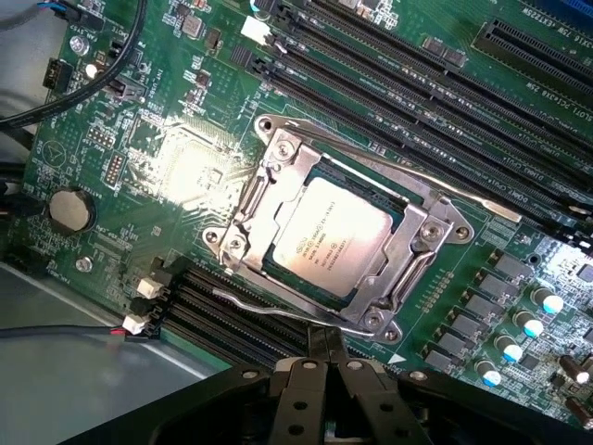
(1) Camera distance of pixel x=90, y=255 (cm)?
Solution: About 18 cm
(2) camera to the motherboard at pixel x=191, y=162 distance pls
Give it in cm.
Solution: About 16 cm
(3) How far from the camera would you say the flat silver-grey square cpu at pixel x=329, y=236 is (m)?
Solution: About 0.15 m
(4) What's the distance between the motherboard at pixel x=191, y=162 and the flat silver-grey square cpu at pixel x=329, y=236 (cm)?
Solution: About 7 cm
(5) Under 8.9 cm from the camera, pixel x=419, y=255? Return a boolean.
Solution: False
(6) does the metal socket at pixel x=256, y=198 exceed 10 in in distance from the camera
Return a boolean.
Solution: False
